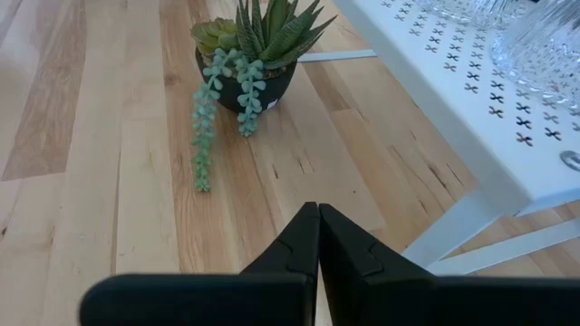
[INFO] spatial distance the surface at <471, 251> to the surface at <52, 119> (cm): 41
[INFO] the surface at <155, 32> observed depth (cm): 40
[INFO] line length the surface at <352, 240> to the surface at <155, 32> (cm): 43
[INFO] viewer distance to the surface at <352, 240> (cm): 7
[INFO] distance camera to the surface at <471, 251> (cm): 26
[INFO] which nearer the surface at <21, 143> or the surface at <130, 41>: surface at <21, 143>
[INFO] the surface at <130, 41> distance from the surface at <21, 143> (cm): 19
